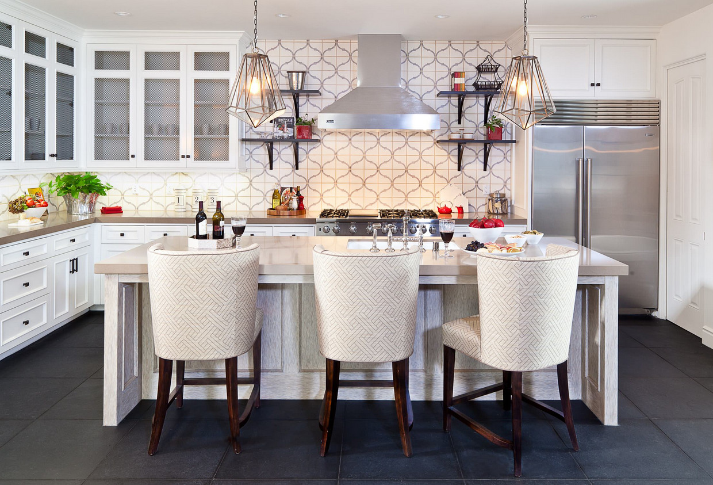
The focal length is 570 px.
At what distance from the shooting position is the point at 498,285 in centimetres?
236

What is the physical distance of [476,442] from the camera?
2.66 metres

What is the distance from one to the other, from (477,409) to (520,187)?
8.52 feet

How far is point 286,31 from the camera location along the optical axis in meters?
4.95

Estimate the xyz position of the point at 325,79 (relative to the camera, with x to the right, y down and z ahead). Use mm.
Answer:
(-292, -1521, 5332)

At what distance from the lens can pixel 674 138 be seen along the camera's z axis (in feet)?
15.4

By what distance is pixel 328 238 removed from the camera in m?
3.70

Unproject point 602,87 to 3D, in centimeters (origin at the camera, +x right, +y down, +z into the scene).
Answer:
(209, -131, 485)

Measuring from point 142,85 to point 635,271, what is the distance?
4.58 metres

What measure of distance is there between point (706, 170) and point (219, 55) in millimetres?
4054

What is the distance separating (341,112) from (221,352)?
2.66 meters

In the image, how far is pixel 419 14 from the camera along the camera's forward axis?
4.38 metres

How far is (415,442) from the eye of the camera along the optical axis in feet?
8.74

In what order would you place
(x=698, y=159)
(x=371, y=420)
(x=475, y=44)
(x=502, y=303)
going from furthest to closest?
(x=475, y=44), (x=698, y=159), (x=371, y=420), (x=502, y=303)

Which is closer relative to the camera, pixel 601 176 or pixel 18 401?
pixel 18 401

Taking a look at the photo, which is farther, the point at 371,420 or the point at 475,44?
the point at 475,44

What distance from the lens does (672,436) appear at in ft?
8.96

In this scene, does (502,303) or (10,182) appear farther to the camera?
(10,182)

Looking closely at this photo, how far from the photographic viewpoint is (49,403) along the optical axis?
3072 mm

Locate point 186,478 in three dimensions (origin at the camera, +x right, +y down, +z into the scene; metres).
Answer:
(-0.69, 0.97, 2.34)

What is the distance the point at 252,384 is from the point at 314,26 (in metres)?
3.11

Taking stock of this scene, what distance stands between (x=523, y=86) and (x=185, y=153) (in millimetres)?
3281

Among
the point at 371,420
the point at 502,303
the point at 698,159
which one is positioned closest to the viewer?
the point at 502,303
